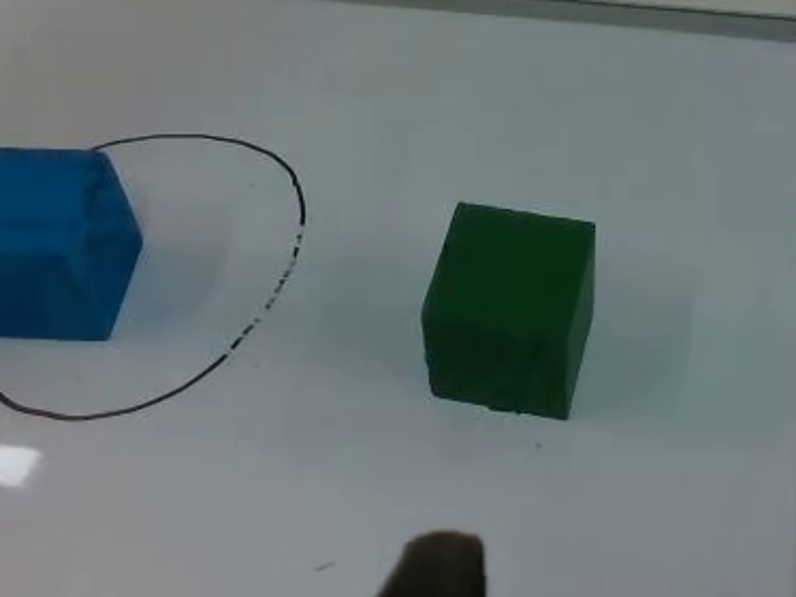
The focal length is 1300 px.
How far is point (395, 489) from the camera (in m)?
0.42
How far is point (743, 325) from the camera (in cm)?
46.1
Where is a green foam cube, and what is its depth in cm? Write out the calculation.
Location: (508, 310)
Opposite edges: (491, 407), (524, 211)
Span in the image = sqrt((524 - 491)^2 + (407 - 211)^2) = 199 px
Real span: about 6.7 cm
Depth = focal length * real span / span in the image = 1300 * 6.7 / 199 = 43.8 cm
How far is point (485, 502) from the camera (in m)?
0.42
